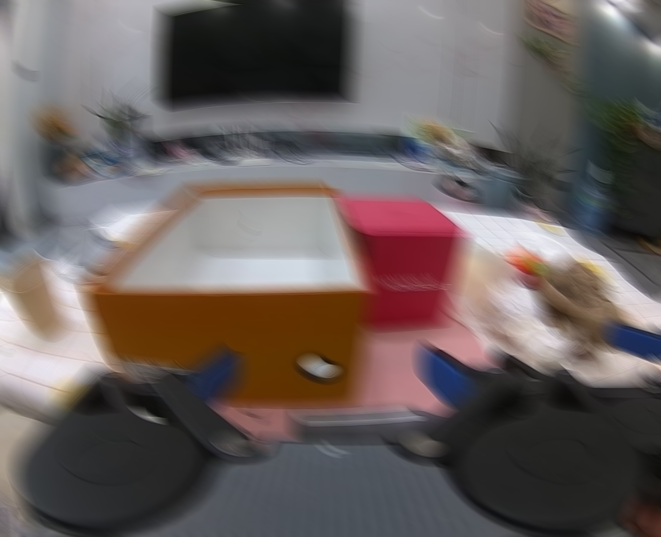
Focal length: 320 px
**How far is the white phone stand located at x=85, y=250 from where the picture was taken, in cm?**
It's about 38.5 cm away.

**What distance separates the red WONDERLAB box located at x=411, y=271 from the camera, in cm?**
That's 29.9 cm.

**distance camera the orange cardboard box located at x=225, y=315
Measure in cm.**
It's roughly 19.6 cm from the lens.

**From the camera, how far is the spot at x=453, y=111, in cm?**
The spot at x=453, y=111 sits about 184.7 cm away.

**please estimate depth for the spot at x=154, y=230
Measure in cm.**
That's 29.3 cm.

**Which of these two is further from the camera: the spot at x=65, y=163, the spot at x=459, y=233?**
The spot at x=65, y=163, by depth.

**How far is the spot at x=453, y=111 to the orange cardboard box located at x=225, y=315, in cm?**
Approximately 215.8 cm.

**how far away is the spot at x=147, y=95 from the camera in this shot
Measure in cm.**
Its depth is about 165.4 cm.

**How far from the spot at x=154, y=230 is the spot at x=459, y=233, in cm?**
Just about 30.2 cm.

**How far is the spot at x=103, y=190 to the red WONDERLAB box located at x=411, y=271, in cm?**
Somewhere around 214.9 cm.

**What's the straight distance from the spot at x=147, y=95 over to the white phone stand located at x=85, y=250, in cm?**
Just about 189.6 cm.

